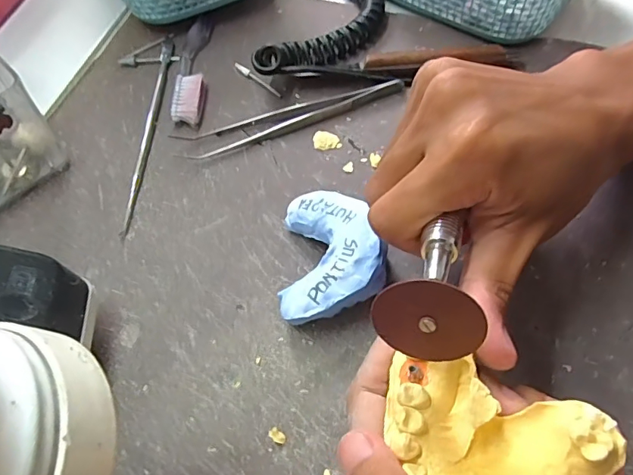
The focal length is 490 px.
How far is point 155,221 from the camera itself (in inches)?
10.97

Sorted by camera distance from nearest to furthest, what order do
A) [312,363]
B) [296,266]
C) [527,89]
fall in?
[527,89], [312,363], [296,266]

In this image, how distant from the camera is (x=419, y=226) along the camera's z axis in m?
0.179

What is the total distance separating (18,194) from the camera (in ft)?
0.960

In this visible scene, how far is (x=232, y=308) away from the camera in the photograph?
9.78 inches

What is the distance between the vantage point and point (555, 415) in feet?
0.486

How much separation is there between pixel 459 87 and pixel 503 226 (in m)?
0.054

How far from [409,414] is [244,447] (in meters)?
0.095

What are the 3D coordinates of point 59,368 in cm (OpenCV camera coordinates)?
(-5.7, 2.9, 11.2)

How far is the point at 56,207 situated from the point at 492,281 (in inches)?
9.62

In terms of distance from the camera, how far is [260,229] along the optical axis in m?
0.271

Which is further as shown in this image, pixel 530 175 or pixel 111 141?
pixel 111 141

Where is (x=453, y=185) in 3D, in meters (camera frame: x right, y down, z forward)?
(0.048, -0.018, 0.169)

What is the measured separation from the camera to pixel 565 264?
243mm

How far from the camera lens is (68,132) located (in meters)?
0.317

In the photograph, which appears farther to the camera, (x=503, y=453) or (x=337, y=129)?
(x=337, y=129)

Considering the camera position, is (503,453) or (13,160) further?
(13,160)

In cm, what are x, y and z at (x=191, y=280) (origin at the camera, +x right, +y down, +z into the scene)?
(-6.5, 2.3, 25.8)

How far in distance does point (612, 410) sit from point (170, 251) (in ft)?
0.744

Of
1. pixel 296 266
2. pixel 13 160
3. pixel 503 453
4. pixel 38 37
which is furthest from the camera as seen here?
pixel 38 37

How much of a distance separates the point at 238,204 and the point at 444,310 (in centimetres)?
16.6

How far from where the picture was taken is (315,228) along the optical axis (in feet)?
0.809

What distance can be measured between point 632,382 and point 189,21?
1.134ft
